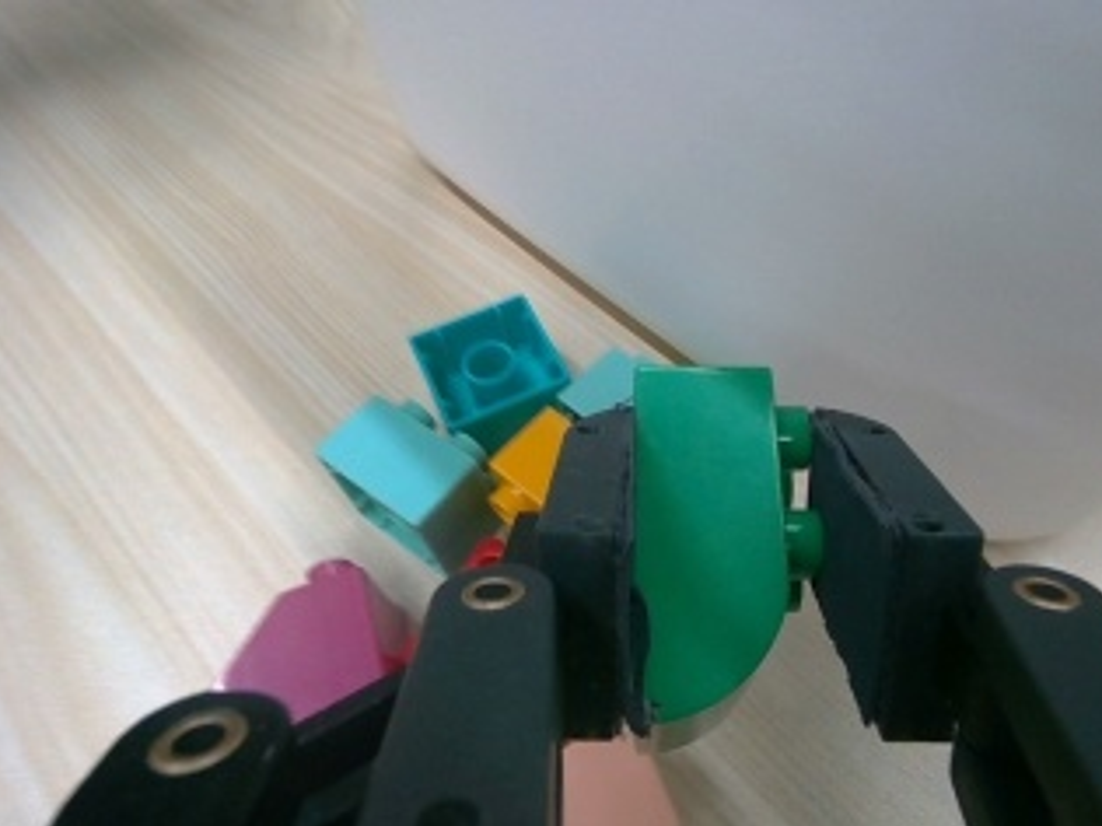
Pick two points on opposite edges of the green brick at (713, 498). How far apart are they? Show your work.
True span ≈ 4.7 cm
Edges: (713, 369), (713, 712)
Apparent span = 712 - 369 = 343 px
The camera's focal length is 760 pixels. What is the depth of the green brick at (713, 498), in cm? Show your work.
Depth = focal length × true span / apparent span = 760 × 4.7 / 343 = 10.4 cm
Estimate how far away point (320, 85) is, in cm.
29.2
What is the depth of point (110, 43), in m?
0.312
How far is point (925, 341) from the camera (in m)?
0.129
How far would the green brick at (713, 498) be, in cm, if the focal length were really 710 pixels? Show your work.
Depth = focal length × true span / apparent span = 710 × 4.7 / 343 = 9.7 cm
